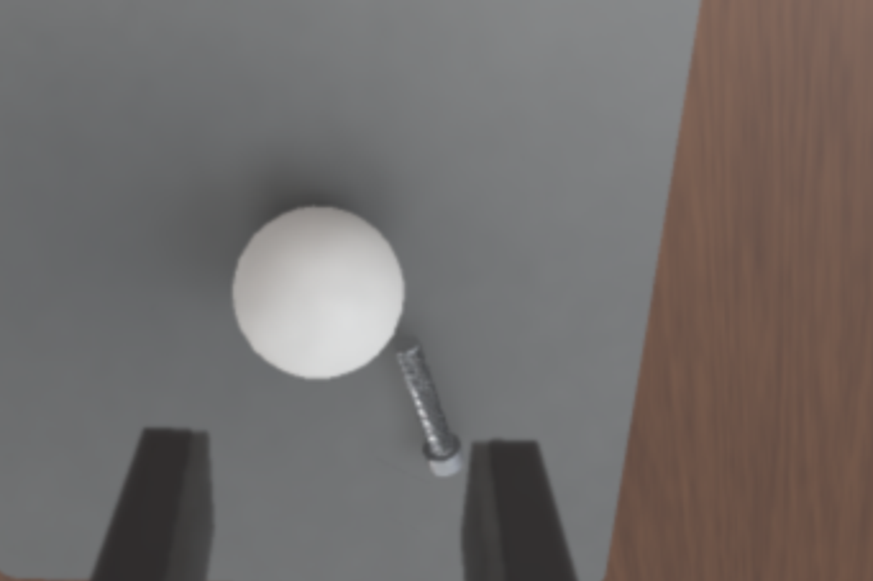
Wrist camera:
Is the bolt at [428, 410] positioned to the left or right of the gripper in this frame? right
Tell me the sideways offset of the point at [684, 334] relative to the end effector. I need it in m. right by 0.124 meters
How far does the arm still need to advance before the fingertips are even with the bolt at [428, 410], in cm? approximately 23.3 centimeters
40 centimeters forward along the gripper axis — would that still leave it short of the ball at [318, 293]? no
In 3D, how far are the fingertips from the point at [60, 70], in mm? approximately 273 millimeters
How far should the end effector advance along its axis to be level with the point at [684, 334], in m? approximately 0.243 meters
